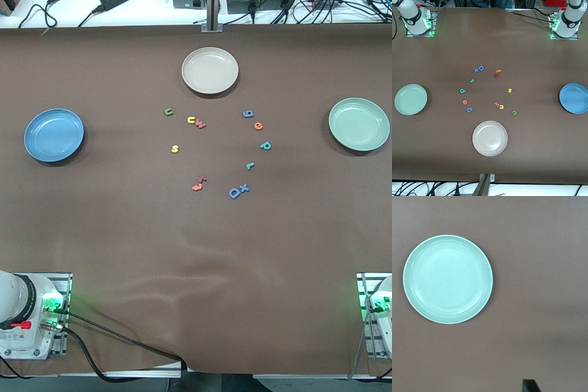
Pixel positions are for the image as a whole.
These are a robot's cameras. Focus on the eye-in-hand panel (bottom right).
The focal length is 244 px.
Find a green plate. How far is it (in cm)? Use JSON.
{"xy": [448, 278], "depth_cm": 55.6}
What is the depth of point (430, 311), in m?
0.563
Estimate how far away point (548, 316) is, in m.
0.572
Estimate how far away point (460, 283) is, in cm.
55.7
